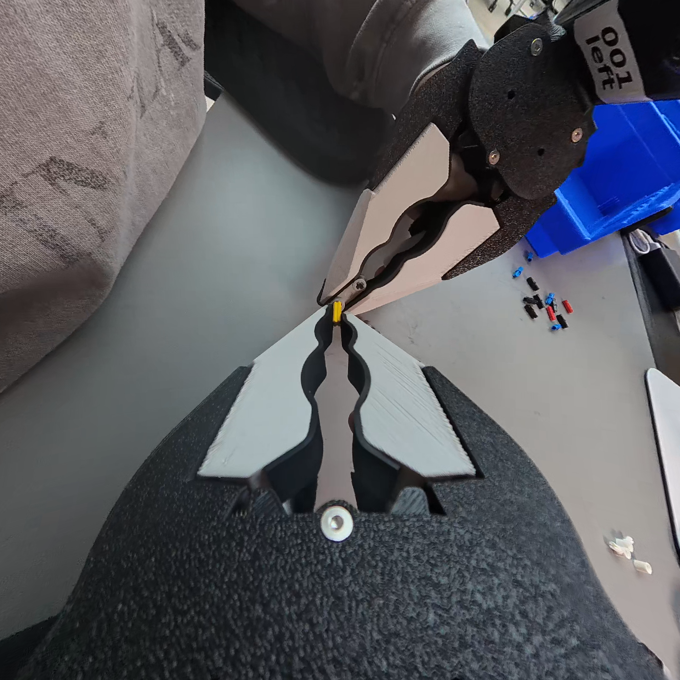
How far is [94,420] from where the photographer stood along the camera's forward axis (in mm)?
124

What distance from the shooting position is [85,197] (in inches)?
3.94

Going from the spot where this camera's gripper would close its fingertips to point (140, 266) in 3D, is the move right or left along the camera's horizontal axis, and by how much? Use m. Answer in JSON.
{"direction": "left", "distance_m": 0.106}

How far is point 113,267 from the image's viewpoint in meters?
0.13

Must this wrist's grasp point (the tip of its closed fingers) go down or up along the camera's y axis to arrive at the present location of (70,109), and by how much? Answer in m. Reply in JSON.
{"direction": "up", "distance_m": 0.057}

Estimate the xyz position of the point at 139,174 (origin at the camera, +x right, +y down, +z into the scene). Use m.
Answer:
(-0.095, -0.078, 0.134)

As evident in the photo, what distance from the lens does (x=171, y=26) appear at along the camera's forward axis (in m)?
0.14

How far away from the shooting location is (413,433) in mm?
73

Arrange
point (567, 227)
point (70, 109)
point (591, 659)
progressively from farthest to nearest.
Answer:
point (567, 227) > point (70, 109) > point (591, 659)

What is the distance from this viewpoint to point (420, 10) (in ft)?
0.54

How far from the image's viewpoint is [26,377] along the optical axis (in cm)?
11.9

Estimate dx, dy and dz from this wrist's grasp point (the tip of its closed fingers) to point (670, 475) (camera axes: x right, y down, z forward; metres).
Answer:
(0.349, 0.158, 0.149)

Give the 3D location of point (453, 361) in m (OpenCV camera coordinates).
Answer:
(0.091, 0.017, 0.227)

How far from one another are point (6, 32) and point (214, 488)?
0.13 m

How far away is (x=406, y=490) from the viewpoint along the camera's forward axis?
6.0cm

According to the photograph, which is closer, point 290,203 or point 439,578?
point 439,578

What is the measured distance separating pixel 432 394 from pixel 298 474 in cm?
4.4

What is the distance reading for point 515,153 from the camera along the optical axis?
13.9 cm

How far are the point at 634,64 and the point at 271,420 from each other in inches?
7.13

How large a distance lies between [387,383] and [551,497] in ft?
0.15

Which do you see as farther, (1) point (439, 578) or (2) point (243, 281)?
(2) point (243, 281)

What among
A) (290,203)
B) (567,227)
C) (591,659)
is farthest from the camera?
(567,227)

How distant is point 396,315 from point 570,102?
140mm

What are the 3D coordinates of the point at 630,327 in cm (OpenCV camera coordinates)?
(39.1, -1.7, 38.4)

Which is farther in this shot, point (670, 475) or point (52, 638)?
point (670, 475)

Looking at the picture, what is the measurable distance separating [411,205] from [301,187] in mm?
109

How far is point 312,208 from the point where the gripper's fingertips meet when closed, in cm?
10.7
